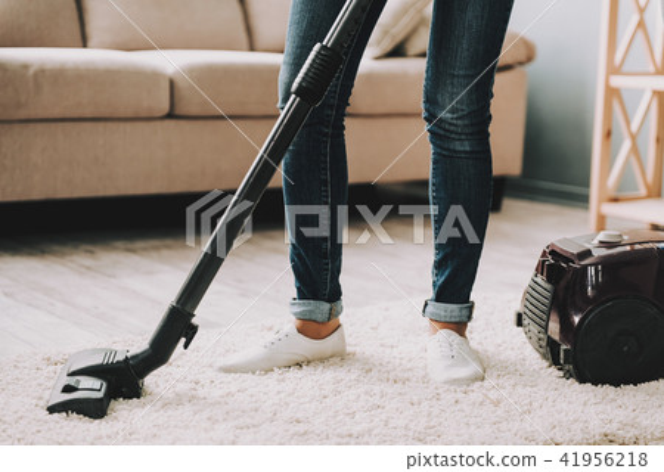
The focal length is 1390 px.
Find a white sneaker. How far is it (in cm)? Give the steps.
Location: (286, 351)
Opposite edges: (220, 366), (344, 339)
Size in the image = sqrt((344 - 220)^2 + (366 - 339)^2) = 127 px
Real size ≈ 24.8 cm
Depth = focal length * real size / size in the image = 1390 * 24.8 / 127 = 271.4 cm
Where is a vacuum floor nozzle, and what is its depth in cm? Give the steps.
Location: (93, 382)
Opposite edges: (49, 400), (130, 368)
Size in the image = sqrt((130 - 49)^2 + (400 - 368)^2) = 87 px
Real size ≈ 15.7 cm
Depth = focal length * real size / size in the image = 1390 * 15.7 / 87 = 250.8 cm
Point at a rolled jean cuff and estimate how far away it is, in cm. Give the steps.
Location: (316, 310)
Opposite edges: (291, 309), (341, 310)
Size in the image = sqrt((341 - 291)^2 + (310 - 309)^2) = 50 px
Real size ≈ 9.9 cm
Depth = focal length * real size / size in the image = 1390 * 9.9 / 50 = 275.2 cm
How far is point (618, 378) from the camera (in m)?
2.630
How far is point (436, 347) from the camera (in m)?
2.718
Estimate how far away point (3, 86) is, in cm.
381.5
